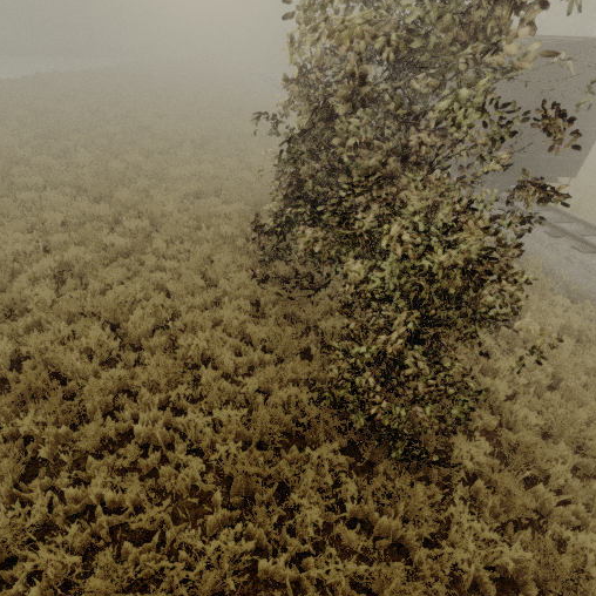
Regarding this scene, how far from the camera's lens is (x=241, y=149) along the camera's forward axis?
59.2 ft

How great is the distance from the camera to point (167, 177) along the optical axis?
546 inches

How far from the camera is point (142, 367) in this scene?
595cm

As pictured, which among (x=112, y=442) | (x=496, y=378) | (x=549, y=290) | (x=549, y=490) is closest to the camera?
(x=112, y=442)

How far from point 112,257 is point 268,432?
625 centimetres

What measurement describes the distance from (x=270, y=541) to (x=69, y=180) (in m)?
12.9

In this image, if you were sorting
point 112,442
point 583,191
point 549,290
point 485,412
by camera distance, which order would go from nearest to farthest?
point 112,442 → point 485,412 → point 549,290 → point 583,191

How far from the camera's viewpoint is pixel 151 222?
11.0 metres

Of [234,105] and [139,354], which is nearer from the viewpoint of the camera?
[139,354]

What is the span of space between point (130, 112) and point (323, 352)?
72.8 ft

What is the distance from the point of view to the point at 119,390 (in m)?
5.95

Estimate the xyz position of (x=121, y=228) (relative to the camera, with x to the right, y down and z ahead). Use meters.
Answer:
(-4.78, -1.86, 9.97)

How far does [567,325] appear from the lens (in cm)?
890

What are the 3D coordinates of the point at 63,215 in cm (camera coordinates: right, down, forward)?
(-673, -235, 1054)

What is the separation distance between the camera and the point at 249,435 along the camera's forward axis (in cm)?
543

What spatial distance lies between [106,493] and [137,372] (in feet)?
6.83

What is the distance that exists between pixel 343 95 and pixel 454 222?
72.3 inches

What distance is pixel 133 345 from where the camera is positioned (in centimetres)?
687

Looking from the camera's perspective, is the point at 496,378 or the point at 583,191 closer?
the point at 496,378

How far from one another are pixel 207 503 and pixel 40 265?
649 centimetres

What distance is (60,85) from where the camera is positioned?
2777 centimetres

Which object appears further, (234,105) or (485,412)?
(234,105)
